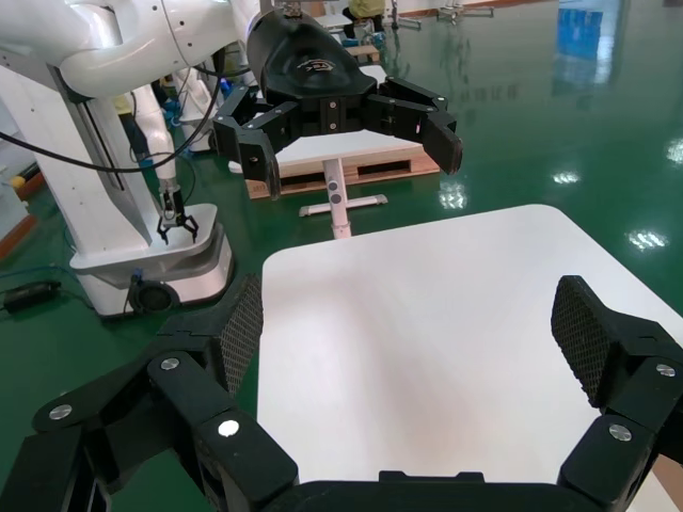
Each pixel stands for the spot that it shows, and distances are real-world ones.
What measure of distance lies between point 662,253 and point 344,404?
147.7 cm

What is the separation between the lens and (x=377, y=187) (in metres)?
2.252

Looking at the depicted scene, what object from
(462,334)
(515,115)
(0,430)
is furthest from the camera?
(515,115)

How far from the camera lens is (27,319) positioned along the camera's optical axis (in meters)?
1.894

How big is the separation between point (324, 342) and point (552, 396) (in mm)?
293

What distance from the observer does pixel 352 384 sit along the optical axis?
1.851ft

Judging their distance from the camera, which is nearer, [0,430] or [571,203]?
[0,430]

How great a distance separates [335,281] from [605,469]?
676 millimetres

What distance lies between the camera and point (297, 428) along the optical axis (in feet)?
1.705

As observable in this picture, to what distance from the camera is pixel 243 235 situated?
84.59 inches

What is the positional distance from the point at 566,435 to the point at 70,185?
1.487 m

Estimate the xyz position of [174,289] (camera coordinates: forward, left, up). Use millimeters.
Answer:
(1747, 602, -123)

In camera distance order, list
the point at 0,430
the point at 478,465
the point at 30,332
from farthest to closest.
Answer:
the point at 30,332, the point at 0,430, the point at 478,465

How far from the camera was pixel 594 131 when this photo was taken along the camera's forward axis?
2381 mm

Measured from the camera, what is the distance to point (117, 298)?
1736 millimetres

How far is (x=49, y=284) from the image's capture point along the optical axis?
201.0 centimetres

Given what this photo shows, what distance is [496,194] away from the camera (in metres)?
1.994

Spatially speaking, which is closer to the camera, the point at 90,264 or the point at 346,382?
the point at 346,382

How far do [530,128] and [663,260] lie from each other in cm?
126.9

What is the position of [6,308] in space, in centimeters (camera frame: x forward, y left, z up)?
(194.5, 131.5, -21.0)

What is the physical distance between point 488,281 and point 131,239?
127.0 cm

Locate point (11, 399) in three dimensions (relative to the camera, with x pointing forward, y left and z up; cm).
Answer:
(154.4, 103.4, -45.2)

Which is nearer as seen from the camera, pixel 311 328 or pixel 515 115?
pixel 311 328
